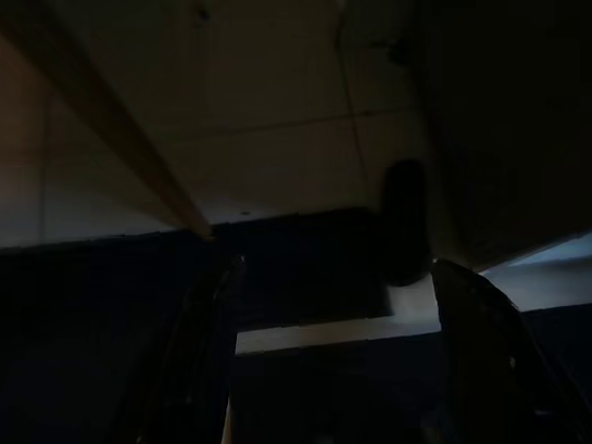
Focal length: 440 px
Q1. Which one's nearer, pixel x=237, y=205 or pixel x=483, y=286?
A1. pixel x=483, y=286

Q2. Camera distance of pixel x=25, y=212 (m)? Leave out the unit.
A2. 0.68

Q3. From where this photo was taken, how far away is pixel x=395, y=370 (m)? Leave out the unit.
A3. 0.61

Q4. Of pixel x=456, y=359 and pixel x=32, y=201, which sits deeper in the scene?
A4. pixel x=32, y=201

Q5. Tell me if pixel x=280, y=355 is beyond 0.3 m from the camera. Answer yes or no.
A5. yes

